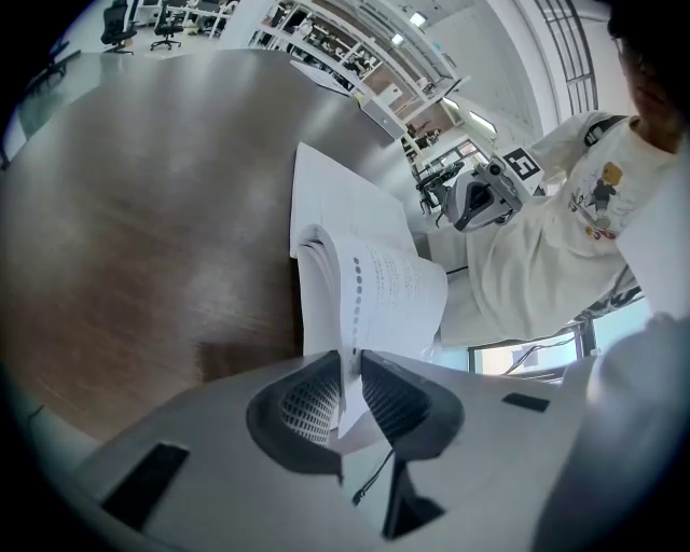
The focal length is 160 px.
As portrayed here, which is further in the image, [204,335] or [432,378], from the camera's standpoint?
[204,335]

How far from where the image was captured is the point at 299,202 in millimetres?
168

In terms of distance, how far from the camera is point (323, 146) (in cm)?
24.3

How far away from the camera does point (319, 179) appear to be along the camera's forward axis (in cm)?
20.2

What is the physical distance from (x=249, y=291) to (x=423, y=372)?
0.130 metres

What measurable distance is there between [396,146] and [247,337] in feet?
2.862

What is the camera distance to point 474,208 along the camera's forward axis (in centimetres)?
20.1

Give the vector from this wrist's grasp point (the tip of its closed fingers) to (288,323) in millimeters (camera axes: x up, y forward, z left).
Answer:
(10, 20, 59)

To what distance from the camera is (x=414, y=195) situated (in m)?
0.494

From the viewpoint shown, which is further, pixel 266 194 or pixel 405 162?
pixel 405 162

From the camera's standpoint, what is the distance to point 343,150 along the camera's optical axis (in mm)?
283

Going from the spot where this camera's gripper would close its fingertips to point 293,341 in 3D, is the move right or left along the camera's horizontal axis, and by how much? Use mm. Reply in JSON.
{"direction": "left", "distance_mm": 54}

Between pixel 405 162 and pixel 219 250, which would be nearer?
pixel 219 250

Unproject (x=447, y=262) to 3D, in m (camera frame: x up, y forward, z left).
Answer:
(0.031, 0.436, -0.294)

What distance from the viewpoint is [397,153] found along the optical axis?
0.573 metres

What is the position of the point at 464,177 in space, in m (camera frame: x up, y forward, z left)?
(0.149, 0.200, -0.180)

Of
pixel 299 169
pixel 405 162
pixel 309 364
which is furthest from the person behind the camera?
pixel 405 162

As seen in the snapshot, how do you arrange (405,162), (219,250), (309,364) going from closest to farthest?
1. (309,364)
2. (219,250)
3. (405,162)

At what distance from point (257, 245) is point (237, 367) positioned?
10.0 cm

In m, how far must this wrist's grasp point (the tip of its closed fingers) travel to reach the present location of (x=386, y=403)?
0.041

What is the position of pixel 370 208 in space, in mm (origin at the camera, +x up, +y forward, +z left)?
(109, 264, -38)

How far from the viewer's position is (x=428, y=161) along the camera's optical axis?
13.693 ft

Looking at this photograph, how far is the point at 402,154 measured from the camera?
0.640 meters

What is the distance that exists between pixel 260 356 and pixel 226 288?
58mm

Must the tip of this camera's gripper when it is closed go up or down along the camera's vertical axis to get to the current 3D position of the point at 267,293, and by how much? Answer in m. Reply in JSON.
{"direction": "up", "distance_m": 0.036}

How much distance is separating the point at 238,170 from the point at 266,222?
0.223 feet

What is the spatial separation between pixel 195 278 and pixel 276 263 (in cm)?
6.7
